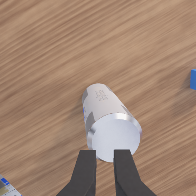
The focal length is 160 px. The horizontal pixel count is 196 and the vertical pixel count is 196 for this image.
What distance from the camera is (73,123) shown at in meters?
0.281

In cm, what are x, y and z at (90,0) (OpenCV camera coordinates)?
(-1.0, -13.9, 22.9)

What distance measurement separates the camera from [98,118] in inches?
5.64

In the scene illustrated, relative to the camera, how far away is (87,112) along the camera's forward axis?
7.09 inches

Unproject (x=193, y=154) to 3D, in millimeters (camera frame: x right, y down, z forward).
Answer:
(201, 119, 338)

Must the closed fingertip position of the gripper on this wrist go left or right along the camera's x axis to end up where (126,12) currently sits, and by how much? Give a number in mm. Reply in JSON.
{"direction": "right", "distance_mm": 39}

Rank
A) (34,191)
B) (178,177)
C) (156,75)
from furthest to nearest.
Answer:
(178,177) → (34,191) → (156,75)

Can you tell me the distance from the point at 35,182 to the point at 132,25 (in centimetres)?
32.8

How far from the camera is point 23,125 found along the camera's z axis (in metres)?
0.271

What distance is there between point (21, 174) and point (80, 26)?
280 millimetres

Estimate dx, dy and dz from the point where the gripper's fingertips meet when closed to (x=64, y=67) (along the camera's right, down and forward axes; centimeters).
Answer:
(-5.6, -8.3, 15.8)

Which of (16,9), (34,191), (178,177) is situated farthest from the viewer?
(178,177)

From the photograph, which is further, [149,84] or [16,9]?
[149,84]

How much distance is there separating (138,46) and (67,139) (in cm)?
20.0

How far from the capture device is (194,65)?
0.279 meters

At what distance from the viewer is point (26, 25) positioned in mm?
228

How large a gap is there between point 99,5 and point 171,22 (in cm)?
11.7

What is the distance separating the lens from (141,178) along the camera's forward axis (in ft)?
1.111

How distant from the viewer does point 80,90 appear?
26.6 centimetres

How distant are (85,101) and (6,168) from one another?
20.5 centimetres

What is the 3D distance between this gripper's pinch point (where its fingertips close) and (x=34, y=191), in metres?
0.294

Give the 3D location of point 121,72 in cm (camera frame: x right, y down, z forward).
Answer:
(3.9, -4.1, 26.6)

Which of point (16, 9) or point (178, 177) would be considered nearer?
point (16, 9)

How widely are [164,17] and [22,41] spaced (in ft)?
0.715

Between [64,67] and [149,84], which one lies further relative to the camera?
[149,84]

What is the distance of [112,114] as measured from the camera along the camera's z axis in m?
0.142

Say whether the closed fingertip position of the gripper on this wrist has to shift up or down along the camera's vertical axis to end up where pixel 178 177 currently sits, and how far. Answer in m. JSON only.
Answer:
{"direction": "down", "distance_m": 0.140}
